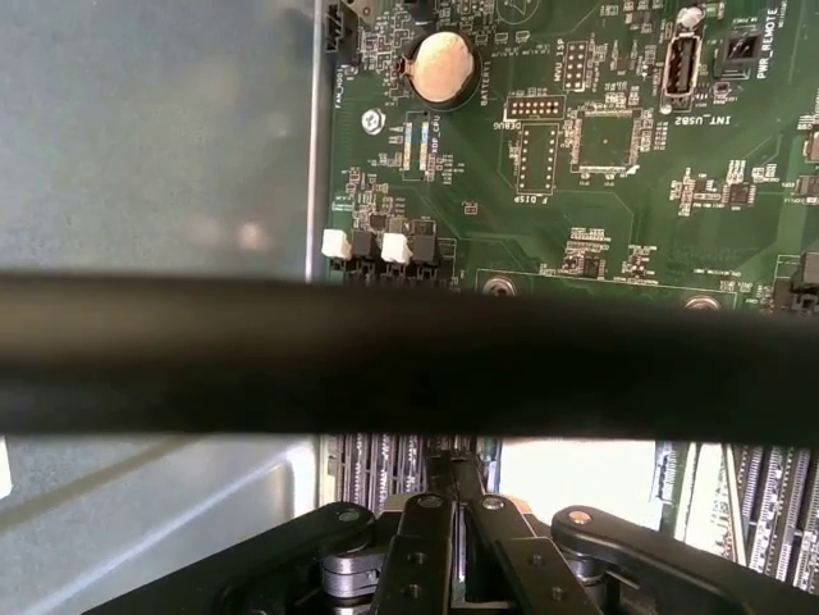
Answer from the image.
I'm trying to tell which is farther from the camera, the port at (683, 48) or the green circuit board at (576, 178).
Measured from the camera, the farther of the port at (683, 48) and the green circuit board at (576, 178) is the green circuit board.
